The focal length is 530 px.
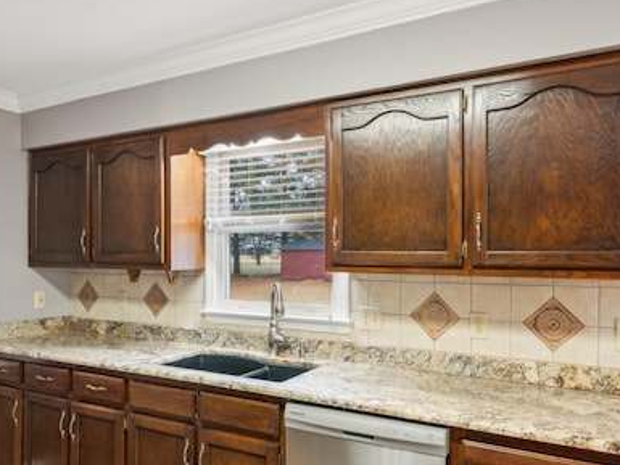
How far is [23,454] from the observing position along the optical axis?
9.57 feet

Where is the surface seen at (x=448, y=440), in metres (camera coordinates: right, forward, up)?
(0.46, 1.79, -0.70)

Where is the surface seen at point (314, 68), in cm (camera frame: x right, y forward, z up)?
(2, 237, 73)

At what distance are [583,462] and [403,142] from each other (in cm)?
129

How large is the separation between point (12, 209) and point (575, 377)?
333 centimetres

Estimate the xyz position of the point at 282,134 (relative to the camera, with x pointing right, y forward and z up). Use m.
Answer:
(-0.13, 2.54, 0.47)

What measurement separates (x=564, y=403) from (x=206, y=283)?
78.3 inches

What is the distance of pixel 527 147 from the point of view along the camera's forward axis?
6.47 feet

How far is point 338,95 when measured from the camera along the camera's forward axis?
7.62ft

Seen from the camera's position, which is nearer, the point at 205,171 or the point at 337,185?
the point at 337,185

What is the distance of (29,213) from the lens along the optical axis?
3460mm

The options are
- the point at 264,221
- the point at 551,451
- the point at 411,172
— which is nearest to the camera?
the point at 551,451

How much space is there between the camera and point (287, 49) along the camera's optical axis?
2436mm

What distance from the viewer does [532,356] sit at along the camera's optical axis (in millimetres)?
2228

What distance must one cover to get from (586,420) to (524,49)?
1298 millimetres

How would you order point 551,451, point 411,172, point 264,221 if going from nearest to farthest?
point 551,451, point 411,172, point 264,221

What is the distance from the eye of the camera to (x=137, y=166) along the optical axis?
2.98 meters

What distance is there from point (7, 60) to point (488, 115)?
2.44 metres

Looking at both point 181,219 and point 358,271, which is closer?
point 358,271

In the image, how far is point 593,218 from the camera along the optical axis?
1.87 m

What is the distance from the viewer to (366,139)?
89.7 inches

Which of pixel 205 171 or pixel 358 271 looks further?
pixel 205 171

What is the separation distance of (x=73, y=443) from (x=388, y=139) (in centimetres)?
222
